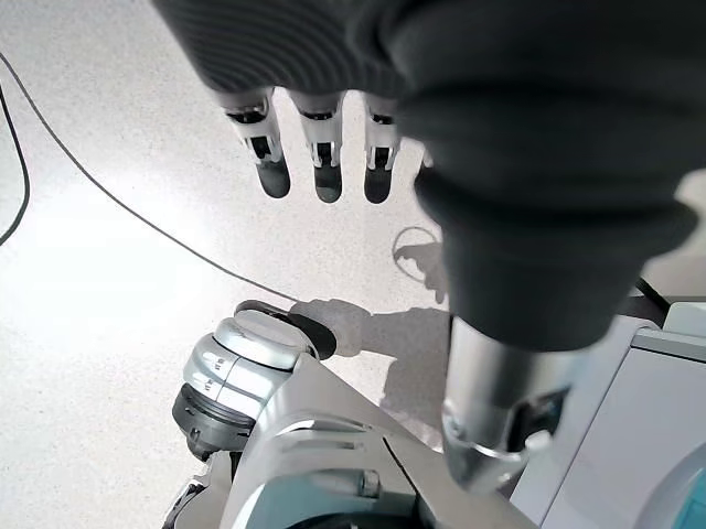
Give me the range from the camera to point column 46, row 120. Approx. 544 mm
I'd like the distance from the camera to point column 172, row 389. Approx. 568 mm
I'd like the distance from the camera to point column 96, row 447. Approx. 545 mm
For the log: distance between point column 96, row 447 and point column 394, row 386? Approx. 518 mm
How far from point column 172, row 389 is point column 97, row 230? Approx. 286 mm
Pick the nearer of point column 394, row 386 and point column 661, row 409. Point column 661, row 409
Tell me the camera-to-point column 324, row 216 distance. Approx. 652 mm
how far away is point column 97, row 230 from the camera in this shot Approx. 554 mm
